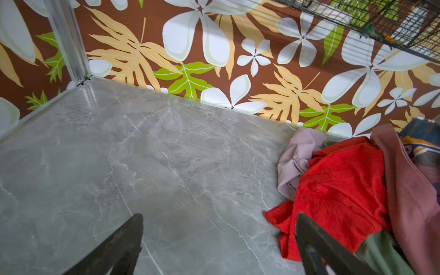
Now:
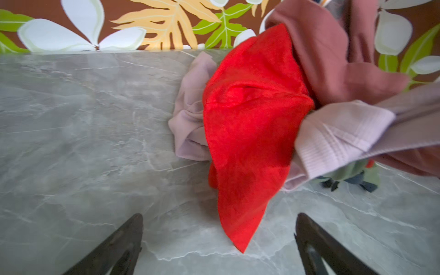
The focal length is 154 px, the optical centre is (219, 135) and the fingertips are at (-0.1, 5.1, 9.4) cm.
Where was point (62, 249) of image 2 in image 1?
[210, 229]
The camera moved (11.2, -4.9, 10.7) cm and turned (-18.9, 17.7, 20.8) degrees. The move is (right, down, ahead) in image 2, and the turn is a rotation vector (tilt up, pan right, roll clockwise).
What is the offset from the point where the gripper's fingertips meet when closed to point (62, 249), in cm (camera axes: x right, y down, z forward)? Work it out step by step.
Match in image 1: (210, 229)
Lens distortion: small
With the camera's turn undone = (210, 229) rotated by (18.9, -17.7, -20.8) degrees = (188, 177)
Parallax in x = 188 - 62 = 126 px
Pixels from centre = 188 - 219 = -31 px
Depth = (focal length * move right - pixels from centre * move ahead) / parallax = (154 * 11.2 - (-31) * 10.7) / 126 = (1724.8 - (-331.7)) / 126 = 2056.5 / 126 = 16.3 cm
Right of the camera: about -16.6 cm
Down from the camera: about 11.3 cm
Offset = (right, down, depth) - fingertips = (-16.6, 11.3, 16.3) - (-0.1, 5.1, 9.4) = (-16.5, 6.2, 6.9) cm
Between the fingers? no
